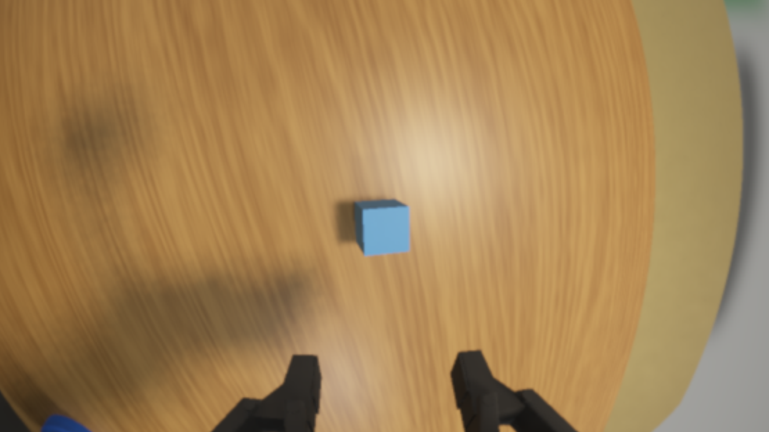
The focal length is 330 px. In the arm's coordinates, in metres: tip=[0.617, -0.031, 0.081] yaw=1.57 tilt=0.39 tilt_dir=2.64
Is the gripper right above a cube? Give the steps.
Cube: at (381, 226)
Going straight down, the gripper lands at: (345, 267)
Gap right in the image ~ 0.018 m
Gap up in the image ~ 0.035 m
Image right, in the arm's axes = (cos(yaw), sin(yaw)) = (cos(1.57), sin(1.57)) = (0.001, 1.000)
Image up, in the arm's axes = (-sin(yaw), cos(yaw)) = (-1.000, 0.001)
Move = gap right * image right + gap up * image up = 0.018 * (0.001, 1.000) + 0.035 * (-1.000, 0.001) = (-0.035, 0.018) m
New position = tip + move = (0.617, -0.031) + (-0.035, 0.018) = (0.582, -0.013) m
Length of the move = sqrt((-0.035)**2 + 0.018**2) = 0.039 m
Lined up (within 0.02 m)? 0.039 >= 0.02, so no
